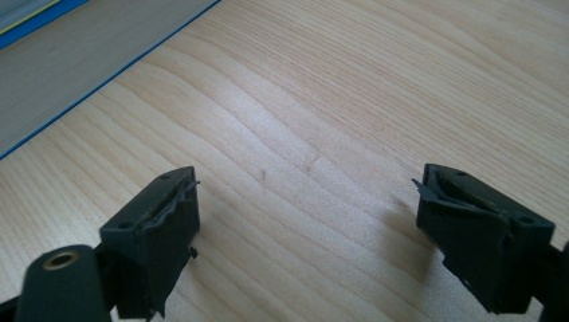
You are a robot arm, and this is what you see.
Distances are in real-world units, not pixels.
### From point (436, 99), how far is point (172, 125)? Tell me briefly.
~0.12 m

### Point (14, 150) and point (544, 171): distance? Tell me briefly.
approx 0.21 m

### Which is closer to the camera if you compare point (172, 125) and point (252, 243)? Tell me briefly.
The closer one is point (252, 243).

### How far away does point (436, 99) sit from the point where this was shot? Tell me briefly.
I'd estimate 0.13 m.

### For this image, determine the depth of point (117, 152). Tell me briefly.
The camera is 0.12 m from point (117, 152).

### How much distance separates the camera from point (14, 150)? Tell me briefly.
Maybe 0.12 m.

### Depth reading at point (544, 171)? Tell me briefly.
It's roughly 0.11 m from the lens.

